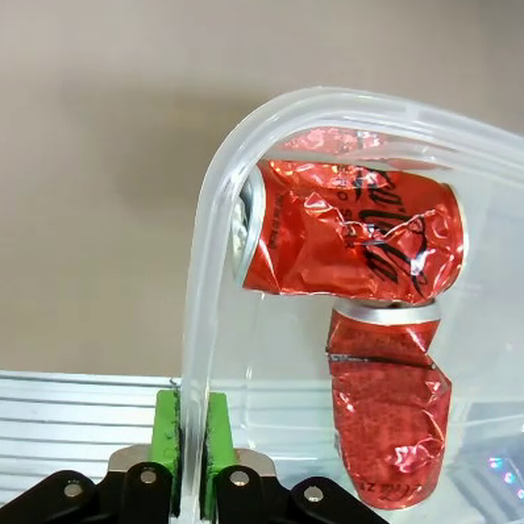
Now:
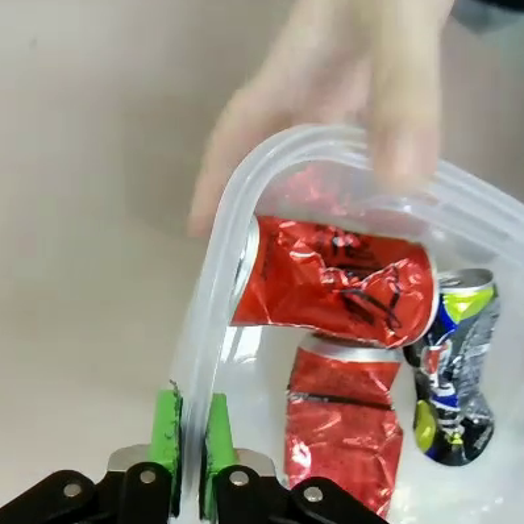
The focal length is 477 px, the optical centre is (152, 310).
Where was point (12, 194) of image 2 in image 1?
out of view
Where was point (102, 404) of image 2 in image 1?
[62, 141]
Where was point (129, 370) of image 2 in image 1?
[89, 95]
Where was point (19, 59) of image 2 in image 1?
out of view
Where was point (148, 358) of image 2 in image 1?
[109, 78]
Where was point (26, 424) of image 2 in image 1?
out of view
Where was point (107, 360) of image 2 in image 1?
[61, 86]
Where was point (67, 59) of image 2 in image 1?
out of view
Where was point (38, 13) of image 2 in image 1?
out of view
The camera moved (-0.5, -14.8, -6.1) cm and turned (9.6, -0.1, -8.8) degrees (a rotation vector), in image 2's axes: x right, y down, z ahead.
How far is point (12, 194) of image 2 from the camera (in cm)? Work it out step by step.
Same point in image 1: out of view, so can't triangulate
Depth by eye ≈ 33.7 cm
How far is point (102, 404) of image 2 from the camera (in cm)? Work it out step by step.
Same point in image 1: (62, 141)
Lens distortion: too large to triangulate
Depth by eye ≈ 38.7 cm
